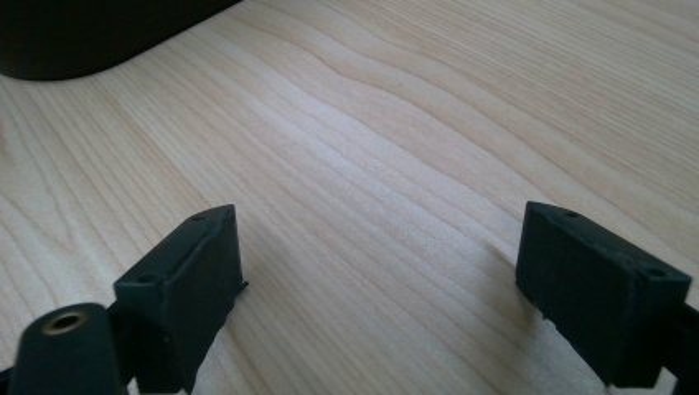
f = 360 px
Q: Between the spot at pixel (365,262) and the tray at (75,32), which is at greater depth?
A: the tray at (75,32)
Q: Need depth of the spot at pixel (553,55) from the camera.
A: 14.8 cm
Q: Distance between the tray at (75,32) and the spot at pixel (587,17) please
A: 20.9 cm
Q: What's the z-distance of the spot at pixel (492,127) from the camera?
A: 12.8 cm
